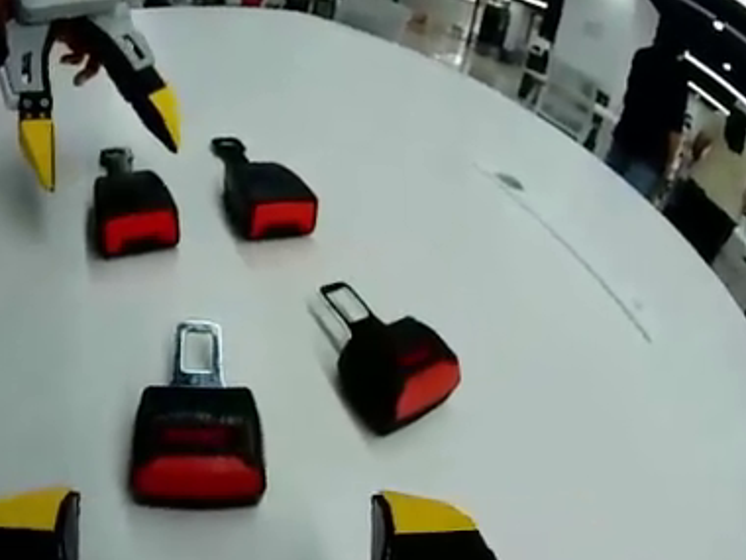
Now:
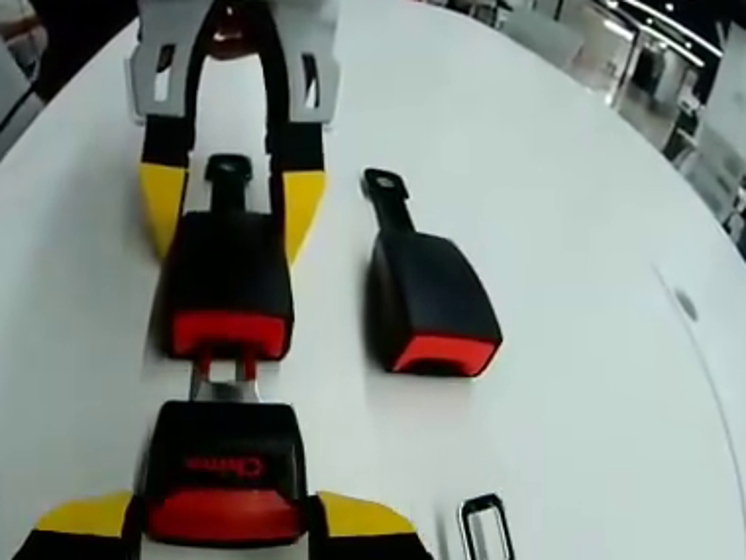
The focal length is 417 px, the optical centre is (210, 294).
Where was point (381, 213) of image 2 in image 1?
[227, 161]
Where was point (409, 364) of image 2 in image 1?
[261, 230]
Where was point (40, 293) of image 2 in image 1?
[3, 251]
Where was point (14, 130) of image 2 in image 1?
out of view
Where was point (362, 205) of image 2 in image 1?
[212, 160]
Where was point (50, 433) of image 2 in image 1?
[36, 321]
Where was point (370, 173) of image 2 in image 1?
[215, 141]
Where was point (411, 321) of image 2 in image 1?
[252, 200]
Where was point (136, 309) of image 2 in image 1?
[74, 243]
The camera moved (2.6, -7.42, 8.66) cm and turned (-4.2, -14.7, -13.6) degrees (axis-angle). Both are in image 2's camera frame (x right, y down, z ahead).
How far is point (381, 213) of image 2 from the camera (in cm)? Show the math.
Match in image 1: (227, 161)
Lens distortion: too large to triangulate
Depth ≈ 23.4 cm
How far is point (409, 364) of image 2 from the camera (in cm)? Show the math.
Match in image 1: (261, 230)
Lens distortion: too large to triangulate
Depth ≈ 16.2 cm
